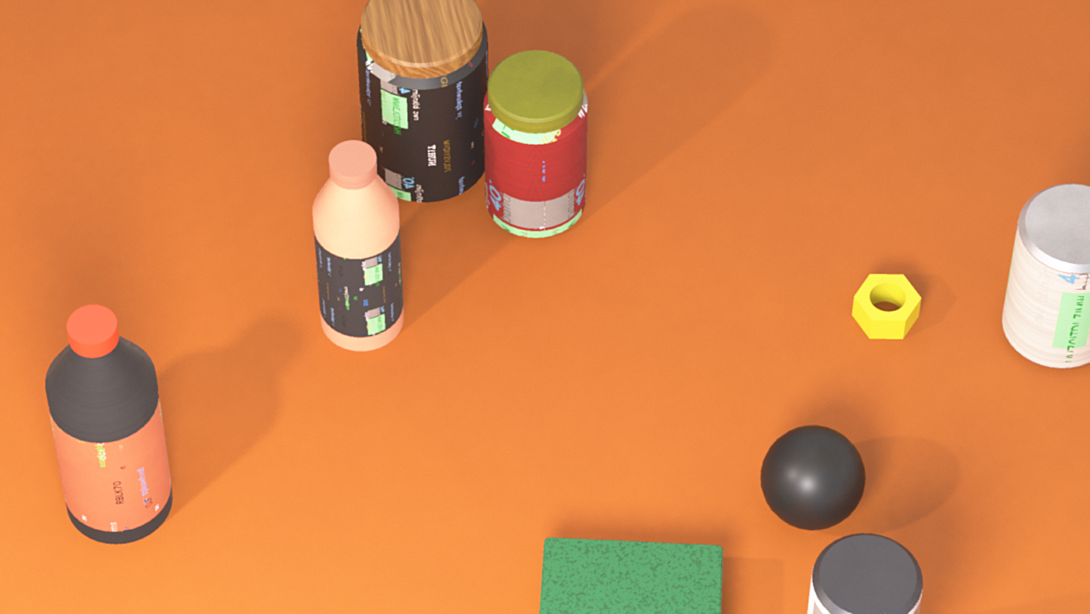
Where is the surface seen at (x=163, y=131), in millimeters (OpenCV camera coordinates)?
(-265, -122, 2552)

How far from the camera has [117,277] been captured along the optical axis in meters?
2.474

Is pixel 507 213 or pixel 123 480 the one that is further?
pixel 507 213

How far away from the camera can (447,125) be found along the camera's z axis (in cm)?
244.6

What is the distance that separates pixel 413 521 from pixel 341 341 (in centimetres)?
14.8

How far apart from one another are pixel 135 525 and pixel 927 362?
533 millimetres

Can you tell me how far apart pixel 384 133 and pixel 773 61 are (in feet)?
0.997

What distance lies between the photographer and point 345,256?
92.83 inches

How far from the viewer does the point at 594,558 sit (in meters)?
2.293

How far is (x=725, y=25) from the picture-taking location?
8.573 ft

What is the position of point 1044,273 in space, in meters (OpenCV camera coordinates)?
(0.320, -0.022, 2.355)

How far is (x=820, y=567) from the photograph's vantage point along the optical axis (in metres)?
2.189

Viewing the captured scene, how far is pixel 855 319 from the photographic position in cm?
245.4

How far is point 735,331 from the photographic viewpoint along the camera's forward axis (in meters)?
2.448

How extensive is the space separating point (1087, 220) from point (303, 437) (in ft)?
1.726

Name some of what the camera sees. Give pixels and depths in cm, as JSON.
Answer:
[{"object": "bottle", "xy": [108, 432], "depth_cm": 224.7}]

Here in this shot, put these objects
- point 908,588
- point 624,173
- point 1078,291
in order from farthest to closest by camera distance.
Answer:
point 624,173, point 1078,291, point 908,588

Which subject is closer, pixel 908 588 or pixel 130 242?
pixel 908 588
